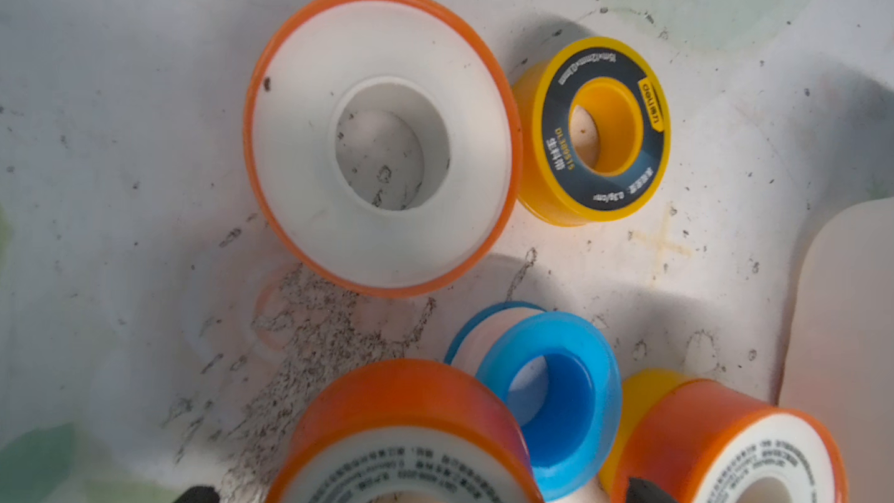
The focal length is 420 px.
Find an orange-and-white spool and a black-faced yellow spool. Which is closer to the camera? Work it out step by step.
Orange-and-white spool: pixel (404, 429), depth ≈ 9.4 cm
Black-faced yellow spool: pixel (596, 77), depth ≈ 13.3 cm
Compare the depths: 9.4 < 13.3
Answer: orange-and-white spool
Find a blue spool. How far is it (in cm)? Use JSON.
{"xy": [571, 429], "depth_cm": 13.7}
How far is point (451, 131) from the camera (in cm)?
11.4
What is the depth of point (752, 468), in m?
0.13
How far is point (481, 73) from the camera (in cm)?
11.5
